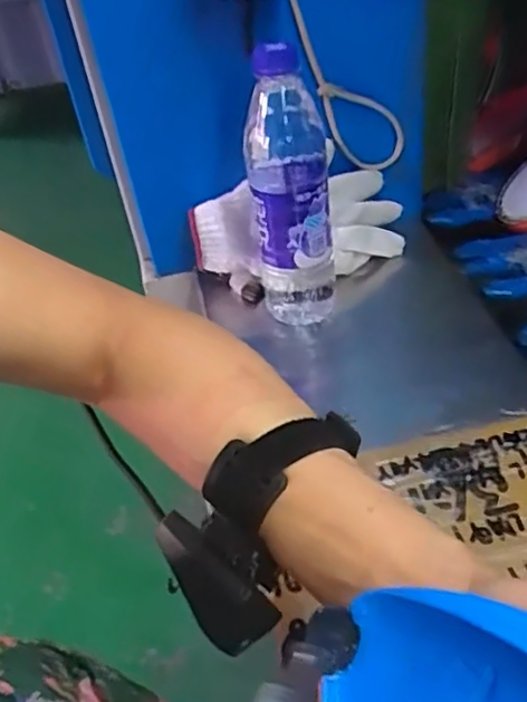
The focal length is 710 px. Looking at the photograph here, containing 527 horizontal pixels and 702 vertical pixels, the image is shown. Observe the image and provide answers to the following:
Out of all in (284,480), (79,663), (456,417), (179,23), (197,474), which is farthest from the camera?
(179,23)

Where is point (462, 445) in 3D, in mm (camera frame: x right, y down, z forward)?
(140, 67, 496)

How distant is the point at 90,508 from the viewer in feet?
4.41

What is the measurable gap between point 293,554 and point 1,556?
116.1 centimetres

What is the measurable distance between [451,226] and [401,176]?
0.419 feet

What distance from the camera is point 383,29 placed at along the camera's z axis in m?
0.69

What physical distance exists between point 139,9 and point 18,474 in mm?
994

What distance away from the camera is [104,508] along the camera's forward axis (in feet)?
4.42

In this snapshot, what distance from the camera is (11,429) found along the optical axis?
4.454 feet

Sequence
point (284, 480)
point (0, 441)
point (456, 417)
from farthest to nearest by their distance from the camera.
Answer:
point (0, 441) → point (456, 417) → point (284, 480)

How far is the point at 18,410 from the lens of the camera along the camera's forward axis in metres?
1.36

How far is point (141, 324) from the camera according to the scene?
360 millimetres

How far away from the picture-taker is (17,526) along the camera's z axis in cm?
132.8

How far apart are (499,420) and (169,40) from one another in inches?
16.06

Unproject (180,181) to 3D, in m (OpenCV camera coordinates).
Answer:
(-0.079, -0.160, 0.663)

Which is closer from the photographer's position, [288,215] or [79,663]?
[79,663]

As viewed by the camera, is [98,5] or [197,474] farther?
[98,5]

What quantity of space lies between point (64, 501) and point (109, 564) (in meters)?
0.15

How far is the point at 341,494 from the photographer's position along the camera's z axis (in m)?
0.30

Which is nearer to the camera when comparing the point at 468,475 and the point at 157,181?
the point at 468,475

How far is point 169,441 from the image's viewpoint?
34.8 cm

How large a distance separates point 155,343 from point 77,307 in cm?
4.2

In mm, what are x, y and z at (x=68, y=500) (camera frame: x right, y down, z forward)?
(-372, 285, 1349)
